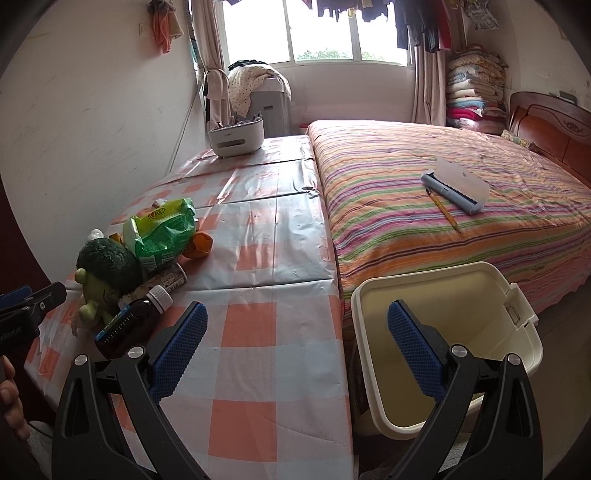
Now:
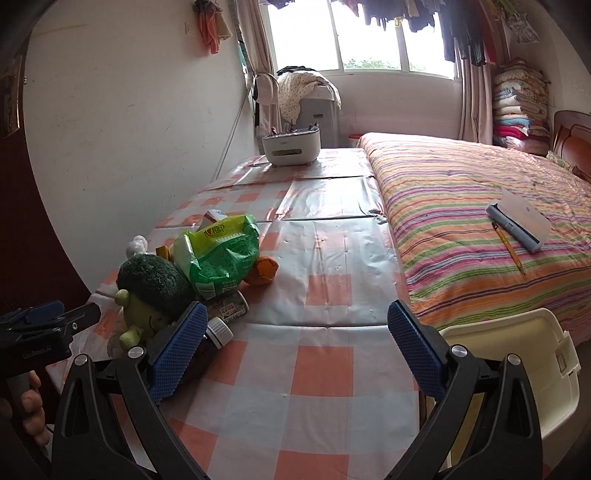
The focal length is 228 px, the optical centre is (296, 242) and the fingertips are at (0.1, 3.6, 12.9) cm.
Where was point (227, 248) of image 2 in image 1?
[166, 226]
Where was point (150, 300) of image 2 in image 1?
[104, 276]
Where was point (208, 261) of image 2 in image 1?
[151, 239]
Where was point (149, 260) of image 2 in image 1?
[102, 242]
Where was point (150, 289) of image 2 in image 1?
[102, 265]
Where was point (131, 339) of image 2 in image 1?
[88, 310]
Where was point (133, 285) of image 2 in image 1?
[89, 265]
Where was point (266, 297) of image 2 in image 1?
[202, 267]
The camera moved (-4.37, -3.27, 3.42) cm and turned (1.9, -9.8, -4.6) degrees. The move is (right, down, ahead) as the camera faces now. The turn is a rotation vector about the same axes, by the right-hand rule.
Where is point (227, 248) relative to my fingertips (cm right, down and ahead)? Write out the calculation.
Same point in image 1: (166, 226)
Lens distortion: too large to triangulate
Depth ≈ 27.3 cm
Right of the camera ≈ -8.6 cm
Down from the camera ≈ 0.8 cm
From the fingertips = (right, down, depth) − fingertips = (-8.6, 0.8, 27.3) − (0.1, 3.6, 12.9) = (-8.7, -2.8, 14.4) cm
Between the fingers? no
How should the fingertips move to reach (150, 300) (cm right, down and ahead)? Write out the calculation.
Same point in image 1: (104, 276)
Lens distortion: too large to triangulate
Depth ≈ 20.4 cm
Right of the camera ≈ -15.8 cm
Down from the camera ≈ 6.2 cm
From the fingertips = (right, down, depth) − fingertips = (-15.8, 6.2, 20.4) − (0.1, 3.6, 12.9) = (-15.9, 2.6, 7.5) cm
Between the fingers? no
